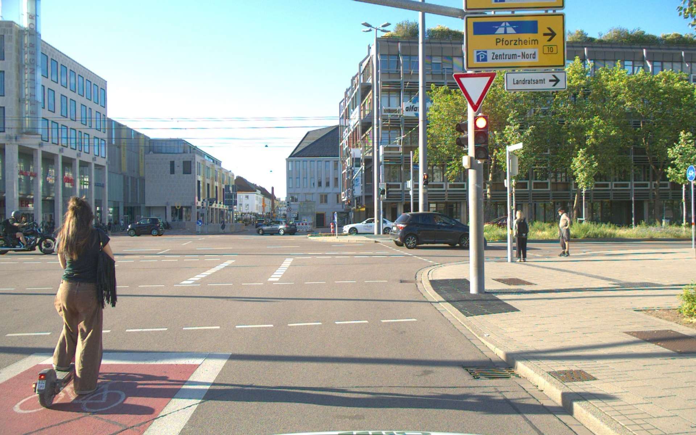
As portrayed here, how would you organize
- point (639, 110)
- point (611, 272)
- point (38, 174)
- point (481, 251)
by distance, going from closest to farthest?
point (611, 272) < point (481, 251) < point (639, 110) < point (38, 174)

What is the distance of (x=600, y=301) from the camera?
9.55m

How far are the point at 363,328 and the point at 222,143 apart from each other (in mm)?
30234

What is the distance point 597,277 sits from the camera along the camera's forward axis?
1323 cm

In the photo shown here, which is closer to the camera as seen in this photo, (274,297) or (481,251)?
(274,297)

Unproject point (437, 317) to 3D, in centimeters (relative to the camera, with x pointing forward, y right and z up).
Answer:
(884, 127, -149)

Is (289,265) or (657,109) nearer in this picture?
(289,265)

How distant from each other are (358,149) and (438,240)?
4270cm

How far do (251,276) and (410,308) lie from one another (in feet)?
19.2

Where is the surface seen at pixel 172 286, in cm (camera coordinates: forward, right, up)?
(1217, -378, -145)

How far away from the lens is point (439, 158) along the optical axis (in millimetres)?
58604

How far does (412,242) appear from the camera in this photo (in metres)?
25.0

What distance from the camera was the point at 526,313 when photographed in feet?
28.9

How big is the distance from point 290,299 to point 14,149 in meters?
60.5

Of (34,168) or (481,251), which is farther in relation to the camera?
(34,168)

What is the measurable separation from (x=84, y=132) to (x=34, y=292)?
73750mm

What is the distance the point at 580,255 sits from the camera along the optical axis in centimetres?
2104

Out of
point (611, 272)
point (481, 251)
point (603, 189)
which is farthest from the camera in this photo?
point (603, 189)

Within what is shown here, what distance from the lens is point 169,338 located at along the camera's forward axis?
7188mm

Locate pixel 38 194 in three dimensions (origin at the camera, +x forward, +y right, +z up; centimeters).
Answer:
(6522, -3515, 210)

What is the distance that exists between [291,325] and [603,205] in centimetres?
7272

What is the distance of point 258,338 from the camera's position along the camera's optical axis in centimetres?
729

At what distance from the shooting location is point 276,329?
7783 millimetres
